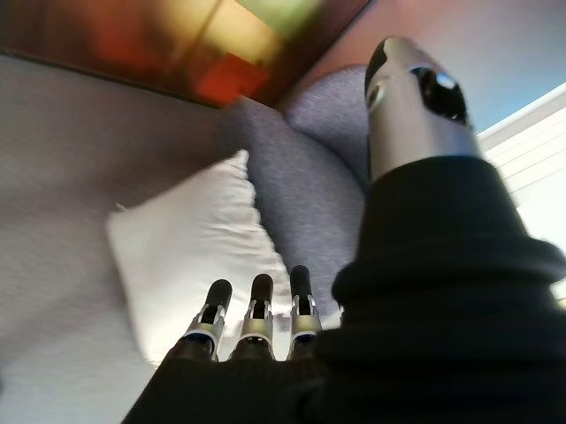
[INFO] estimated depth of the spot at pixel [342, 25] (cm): 119.1
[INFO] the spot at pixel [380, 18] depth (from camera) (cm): 112.9
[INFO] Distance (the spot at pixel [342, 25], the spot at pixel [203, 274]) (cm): 124.4
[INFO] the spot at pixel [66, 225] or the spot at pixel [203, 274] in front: spot at pixel [203, 274]
